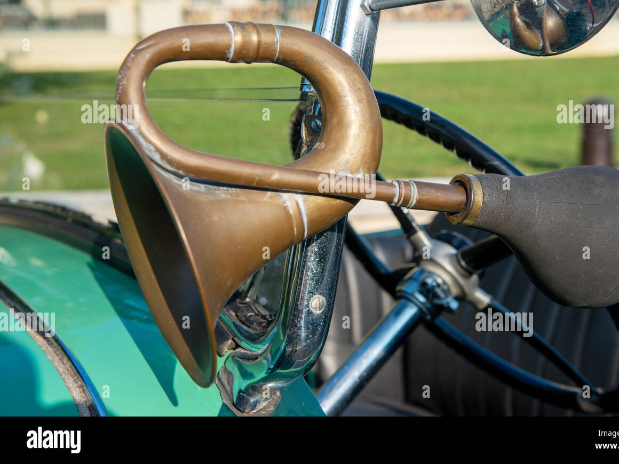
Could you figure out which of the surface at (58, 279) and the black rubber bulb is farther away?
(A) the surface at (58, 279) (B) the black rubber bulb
(A) the surface at (58, 279)
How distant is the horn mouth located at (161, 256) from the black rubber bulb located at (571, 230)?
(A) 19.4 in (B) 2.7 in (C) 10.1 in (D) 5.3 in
(C) 10.1 in
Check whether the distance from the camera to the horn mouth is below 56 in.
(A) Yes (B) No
(A) Yes
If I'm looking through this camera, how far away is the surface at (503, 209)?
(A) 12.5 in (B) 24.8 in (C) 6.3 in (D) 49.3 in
(B) 24.8 in
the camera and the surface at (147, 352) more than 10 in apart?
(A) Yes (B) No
(A) Yes
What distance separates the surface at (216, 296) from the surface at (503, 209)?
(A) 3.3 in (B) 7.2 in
(B) 7.2 in
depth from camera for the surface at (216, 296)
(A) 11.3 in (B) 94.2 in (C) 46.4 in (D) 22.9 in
(D) 22.9 in
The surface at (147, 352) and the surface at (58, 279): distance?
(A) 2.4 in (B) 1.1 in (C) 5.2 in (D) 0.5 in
(C) 5.2 in
